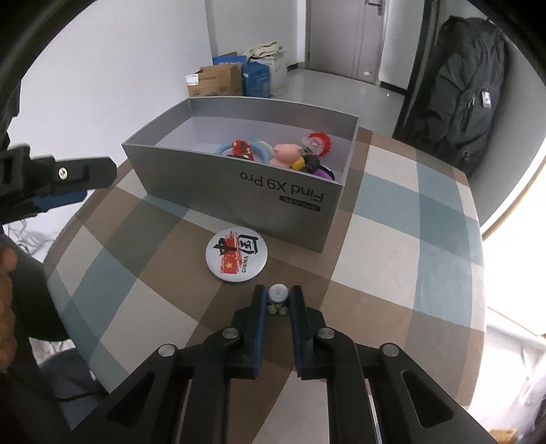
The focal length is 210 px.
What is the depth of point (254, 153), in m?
0.20
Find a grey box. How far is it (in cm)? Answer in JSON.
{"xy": [290, 205], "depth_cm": 11.6}
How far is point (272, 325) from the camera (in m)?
0.12
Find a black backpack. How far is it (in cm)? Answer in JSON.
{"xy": [435, 121], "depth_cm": 28.2}
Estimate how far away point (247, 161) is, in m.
0.10
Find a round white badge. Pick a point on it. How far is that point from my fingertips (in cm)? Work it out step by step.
Where the fingertips would meet: pixel (280, 295), depth ≈ 12.9 cm
Round white badge: pixel (235, 255), depth ≈ 13.7 cm
Ahead = object depth - fingertip depth = 13.7 - 12.9 = 0.8 cm
Right of the fingertips ≈ -2.9 cm
Down from the fingertips ≈ -2.5 cm
Straight-line distance = √(ahead² + right² + down²) = √(0.8² + (-2.9)² + (-2.5)²) = 3.9 cm
